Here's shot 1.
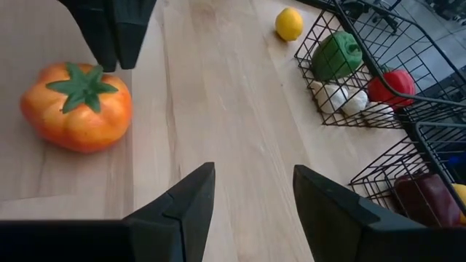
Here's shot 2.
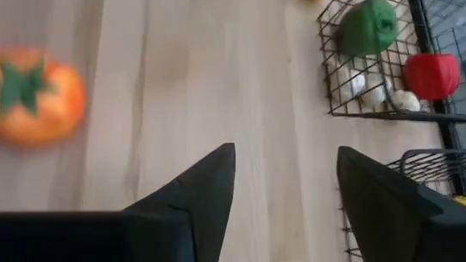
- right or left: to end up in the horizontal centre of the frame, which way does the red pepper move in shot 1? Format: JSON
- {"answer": "left"}
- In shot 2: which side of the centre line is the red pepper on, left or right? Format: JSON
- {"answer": "right"}
